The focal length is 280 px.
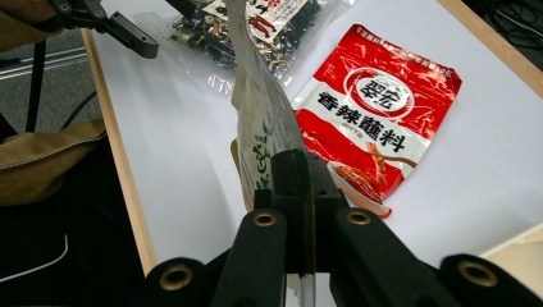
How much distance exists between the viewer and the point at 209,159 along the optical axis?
0.960ft

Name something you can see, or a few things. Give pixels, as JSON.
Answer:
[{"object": "pouch", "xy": [260, 109]}]

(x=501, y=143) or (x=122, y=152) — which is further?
(x=501, y=143)

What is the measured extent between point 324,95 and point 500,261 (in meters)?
0.239

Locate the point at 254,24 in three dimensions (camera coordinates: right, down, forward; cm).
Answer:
(-2.1, -16.3, 35.2)

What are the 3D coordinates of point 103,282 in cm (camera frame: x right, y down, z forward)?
(-17.9, 13.7, 29.4)

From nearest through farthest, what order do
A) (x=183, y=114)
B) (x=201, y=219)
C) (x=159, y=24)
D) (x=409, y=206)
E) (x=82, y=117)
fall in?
(x=201, y=219) → (x=409, y=206) → (x=183, y=114) → (x=159, y=24) → (x=82, y=117)

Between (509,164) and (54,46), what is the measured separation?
5.164ft

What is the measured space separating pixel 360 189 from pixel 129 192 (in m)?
0.226

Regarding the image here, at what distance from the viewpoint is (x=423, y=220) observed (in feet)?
0.918

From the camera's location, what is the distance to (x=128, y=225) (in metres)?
0.340

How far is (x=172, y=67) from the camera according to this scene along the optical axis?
0.343 meters

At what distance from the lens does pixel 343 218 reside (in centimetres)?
7.0

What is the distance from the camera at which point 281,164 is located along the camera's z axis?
94 millimetres

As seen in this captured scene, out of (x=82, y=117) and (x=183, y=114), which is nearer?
(x=183, y=114)

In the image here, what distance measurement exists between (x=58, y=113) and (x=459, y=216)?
1304 millimetres

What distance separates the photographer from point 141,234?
0.836 feet

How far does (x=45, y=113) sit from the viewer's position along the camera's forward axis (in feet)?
3.493
